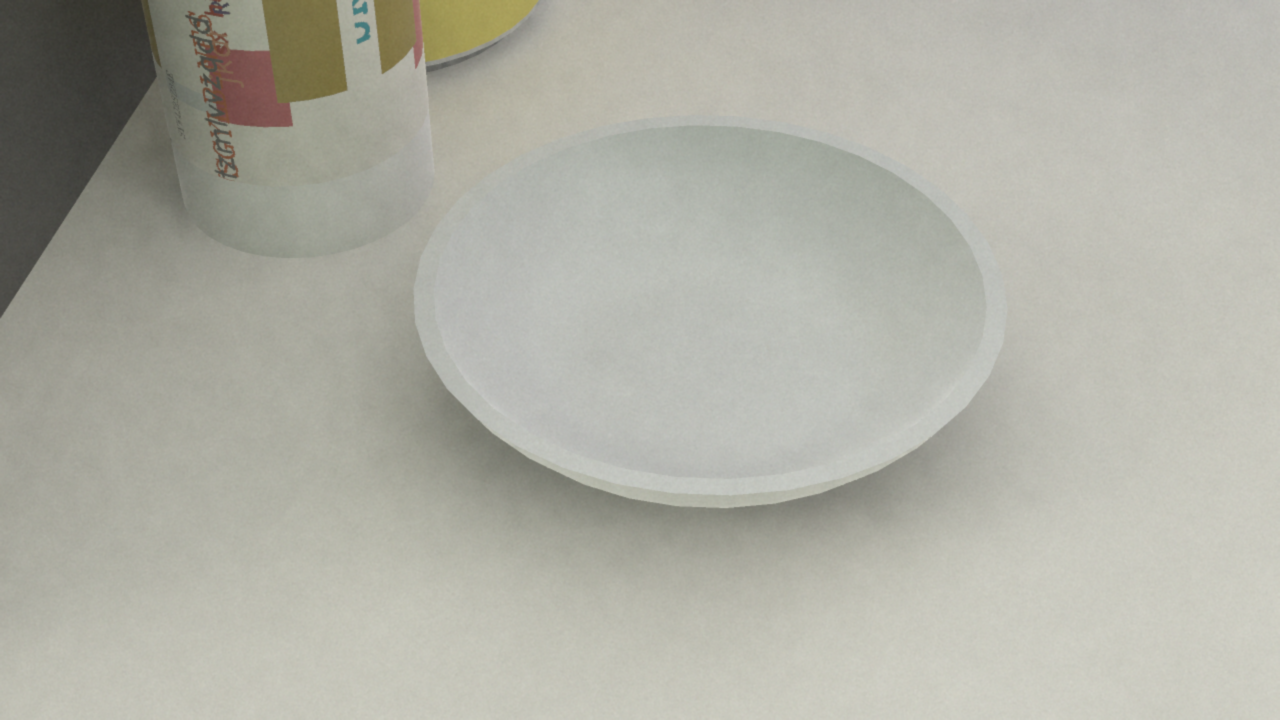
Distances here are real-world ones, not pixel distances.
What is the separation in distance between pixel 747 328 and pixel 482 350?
0.043 meters

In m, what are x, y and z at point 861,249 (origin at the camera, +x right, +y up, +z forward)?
(0.036, 0.018, 0.295)

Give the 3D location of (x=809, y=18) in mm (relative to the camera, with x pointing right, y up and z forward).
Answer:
(34, 68, 366)

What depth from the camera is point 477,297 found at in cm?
28.2

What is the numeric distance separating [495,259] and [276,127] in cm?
4.1

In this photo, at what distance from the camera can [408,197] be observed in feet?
1.029

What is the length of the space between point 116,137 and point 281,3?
0.238ft

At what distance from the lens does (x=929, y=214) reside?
0.288 metres

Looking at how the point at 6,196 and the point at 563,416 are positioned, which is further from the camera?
the point at 6,196

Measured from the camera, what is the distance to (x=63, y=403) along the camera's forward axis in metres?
0.282

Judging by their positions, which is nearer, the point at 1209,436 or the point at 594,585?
the point at 594,585

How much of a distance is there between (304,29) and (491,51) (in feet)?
0.263

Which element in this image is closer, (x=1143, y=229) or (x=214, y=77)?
(x=214, y=77)

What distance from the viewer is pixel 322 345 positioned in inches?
11.50

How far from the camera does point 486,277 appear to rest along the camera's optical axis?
0.937ft

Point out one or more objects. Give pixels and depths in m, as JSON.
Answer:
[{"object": "bowl", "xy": [710, 309], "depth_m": 0.292}]

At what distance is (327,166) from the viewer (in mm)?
298

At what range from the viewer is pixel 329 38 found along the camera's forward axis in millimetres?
283
